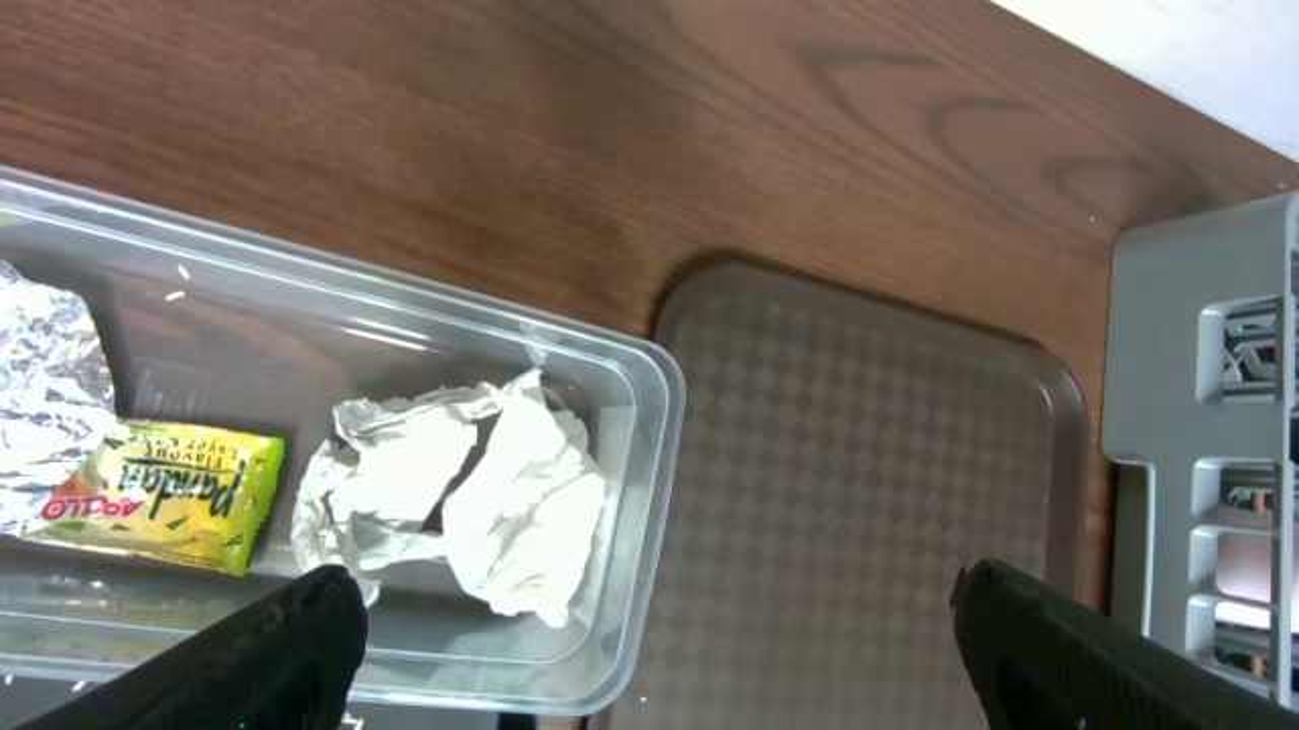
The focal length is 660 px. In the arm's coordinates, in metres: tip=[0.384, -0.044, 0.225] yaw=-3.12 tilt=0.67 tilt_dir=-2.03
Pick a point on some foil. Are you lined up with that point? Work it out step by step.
Foil: pixel (55, 378)
Going straight down, the gripper lands at: (488, 499)
Offset right in the picture ≈ -0.161 m
Offset up in the picture ≈ 0.045 m
Picture right, in the arm's axes = (cos(yaw), sin(yaw)) = (cos(-3.12), sin(-3.12)) = (-1.000, -0.022)
Picture up, in the arm's axes = (-sin(yaw), cos(yaw)) = (0.022, -1.000)
Move = offset right × picture right + offset up × picture up = -0.161 × (-1.000, -0.022) + 0.045 × (0.022, -1.000) = (0.162, -0.041) m
New position = tip + move = (0.384, -0.044) + (0.162, -0.041) = (0.546, -0.085) m
Length of the move = √(0.162² + (-0.041)²) = 0.167 m
Lined up (within 0.02 m)? 0.167 ≥ 0.02, so no
